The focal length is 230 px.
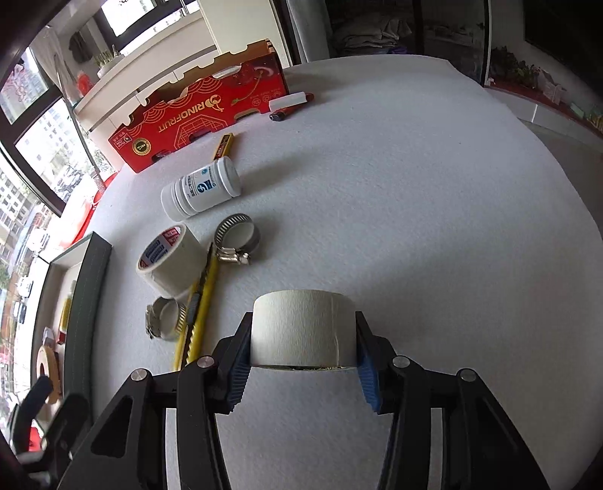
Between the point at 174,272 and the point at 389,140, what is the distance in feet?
0.72

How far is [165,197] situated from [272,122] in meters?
0.17

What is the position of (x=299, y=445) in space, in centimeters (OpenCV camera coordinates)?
(-0.3, 10.5, 9.9)

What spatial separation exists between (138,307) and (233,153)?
0.635 feet

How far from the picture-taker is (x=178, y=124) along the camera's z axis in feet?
0.85

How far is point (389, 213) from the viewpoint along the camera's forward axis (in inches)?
6.22

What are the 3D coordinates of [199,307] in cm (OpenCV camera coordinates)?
(-7.2, 3.4, 14.7)

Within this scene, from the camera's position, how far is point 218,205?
20.2 centimetres

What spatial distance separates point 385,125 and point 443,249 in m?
0.16

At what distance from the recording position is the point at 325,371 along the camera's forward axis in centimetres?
11.9

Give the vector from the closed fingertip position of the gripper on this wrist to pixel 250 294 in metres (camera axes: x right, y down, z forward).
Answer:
(-0.037, -0.012, 0.022)

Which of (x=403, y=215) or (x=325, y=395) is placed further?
(x=403, y=215)

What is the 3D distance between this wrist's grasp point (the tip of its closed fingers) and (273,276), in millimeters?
41

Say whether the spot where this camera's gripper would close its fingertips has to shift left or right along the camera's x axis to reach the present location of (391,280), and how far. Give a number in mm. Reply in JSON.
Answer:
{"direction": "right", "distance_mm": 52}

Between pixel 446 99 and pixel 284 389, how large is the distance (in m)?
0.38

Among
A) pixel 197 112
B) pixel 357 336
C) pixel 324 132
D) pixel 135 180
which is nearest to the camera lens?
pixel 357 336

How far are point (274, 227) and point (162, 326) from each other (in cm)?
11.6

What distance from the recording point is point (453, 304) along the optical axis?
0.388 feet

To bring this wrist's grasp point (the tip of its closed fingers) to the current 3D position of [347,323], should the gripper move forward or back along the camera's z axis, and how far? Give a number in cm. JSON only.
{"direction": "back", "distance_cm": 3.9}

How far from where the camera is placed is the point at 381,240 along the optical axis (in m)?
0.15

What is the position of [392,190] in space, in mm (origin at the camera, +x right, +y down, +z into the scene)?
(69, -52, 167)

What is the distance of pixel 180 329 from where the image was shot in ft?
0.47

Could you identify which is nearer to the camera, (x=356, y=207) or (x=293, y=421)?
(x=293, y=421)

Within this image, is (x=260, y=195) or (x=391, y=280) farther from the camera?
(x=260, y=195)

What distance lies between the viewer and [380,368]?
71 millimetres

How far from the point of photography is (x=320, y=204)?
175 millimetres

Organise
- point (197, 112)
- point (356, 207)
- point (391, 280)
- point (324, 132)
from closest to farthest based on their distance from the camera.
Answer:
point (391, 280) → point (356, 207) → point (324, 132) → point (197, 112)
